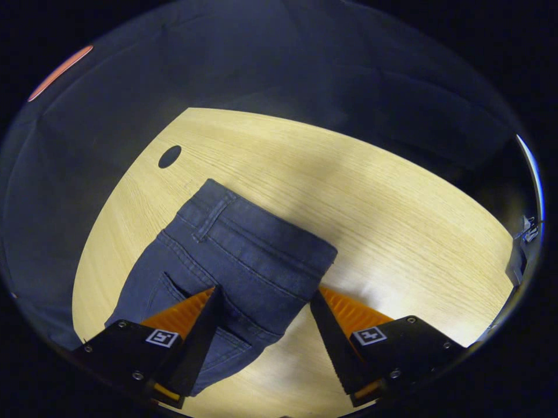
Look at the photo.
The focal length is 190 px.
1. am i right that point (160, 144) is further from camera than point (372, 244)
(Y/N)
Y
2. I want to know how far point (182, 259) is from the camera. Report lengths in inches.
Roughly 6.8 inches.
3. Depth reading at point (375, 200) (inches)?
That's 6.7 inches.
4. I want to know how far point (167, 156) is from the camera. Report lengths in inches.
Its depth is about 11.5 inches.
